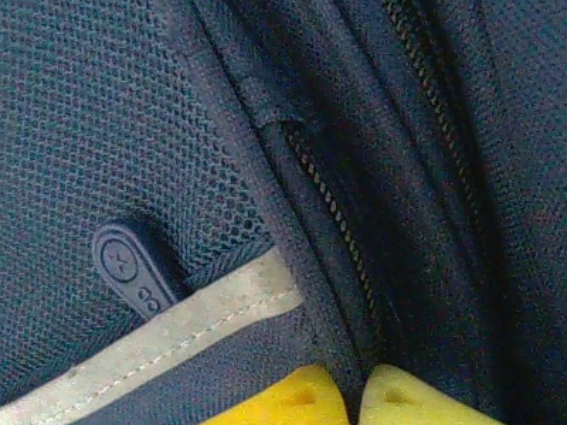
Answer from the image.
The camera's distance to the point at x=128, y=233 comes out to 10.2 centimeters.
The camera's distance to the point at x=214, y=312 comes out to 9.9 centimeters.
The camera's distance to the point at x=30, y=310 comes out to 12.2 centimeters.
